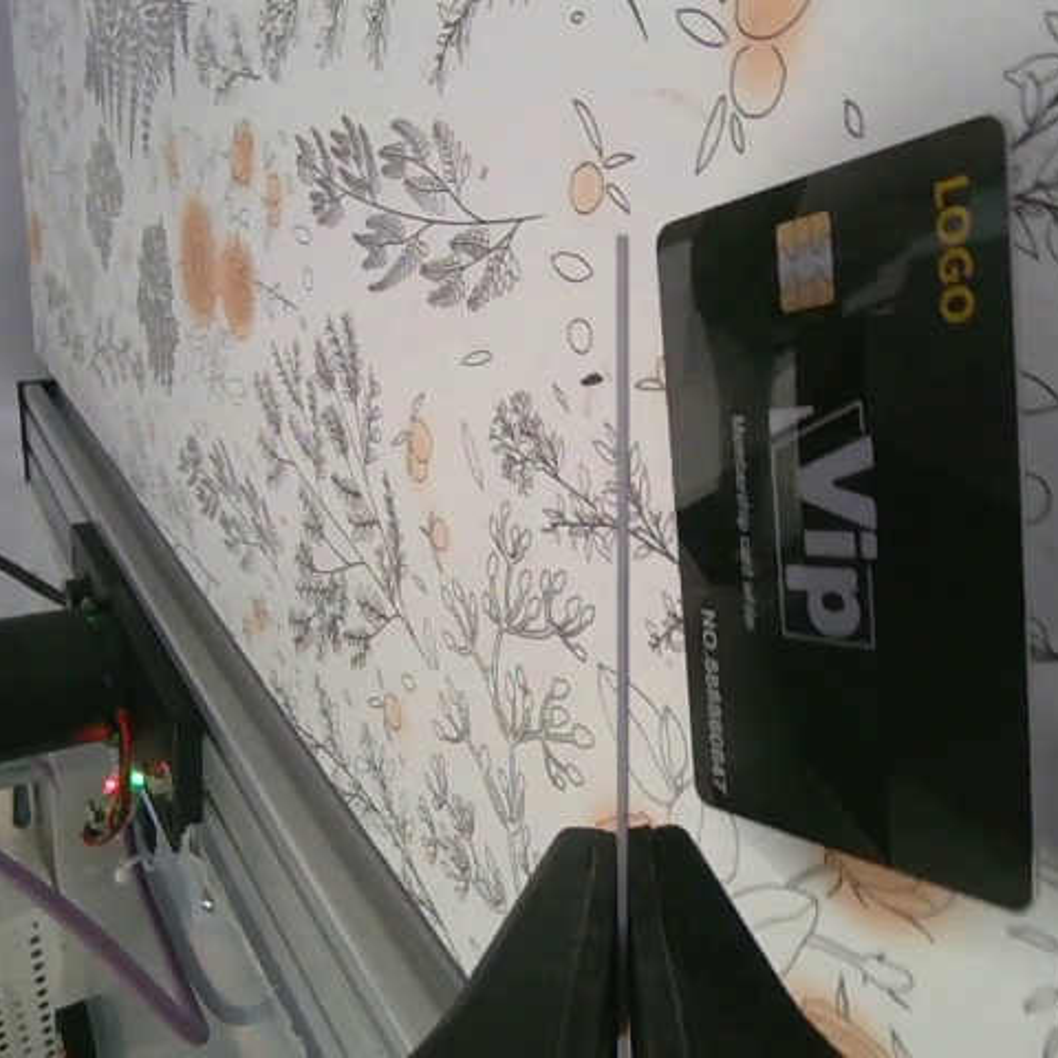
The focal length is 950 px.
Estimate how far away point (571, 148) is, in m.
0.150
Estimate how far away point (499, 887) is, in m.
0.198
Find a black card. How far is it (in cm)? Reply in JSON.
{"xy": [836, 276], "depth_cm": 11.3}
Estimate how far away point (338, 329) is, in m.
0.228
